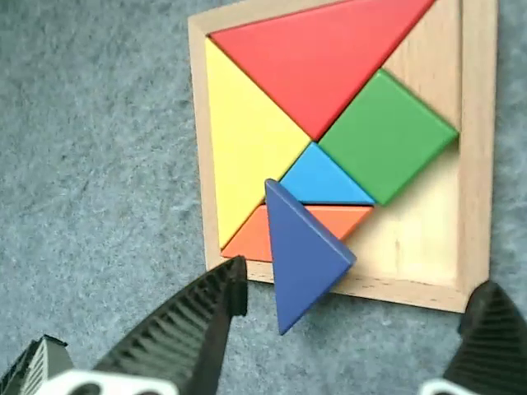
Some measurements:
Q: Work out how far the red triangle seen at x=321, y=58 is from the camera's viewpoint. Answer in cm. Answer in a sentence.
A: The red triangle seen at x=321, y=58 has a depth from the camera of 14.0 centimetres.
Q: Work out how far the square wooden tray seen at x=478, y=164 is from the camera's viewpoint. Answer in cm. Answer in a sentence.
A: The square wooden tray seen at x=478, y=164 has a depth from the camera of 12.2 centimetres.
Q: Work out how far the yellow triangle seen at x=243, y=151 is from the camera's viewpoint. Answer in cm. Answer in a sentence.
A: The yellow triangle seen at x=243, y=151 has a depth from the camera of 16.2 centimetres.
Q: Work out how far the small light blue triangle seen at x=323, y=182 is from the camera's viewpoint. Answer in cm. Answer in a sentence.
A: The small light blue triangle seen at x=323, y=182 has a depth from the camera of 14.6 centimetres.
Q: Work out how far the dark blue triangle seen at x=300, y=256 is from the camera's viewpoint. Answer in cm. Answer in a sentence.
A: The dark blue triangle seen at x=300, y=256 has a depth from the camera of 14.4 centimetres.
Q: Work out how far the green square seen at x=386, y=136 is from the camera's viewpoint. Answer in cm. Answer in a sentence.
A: The green square seen at x=386, y=136 has a depth from the camera of 13.2 centimetres.
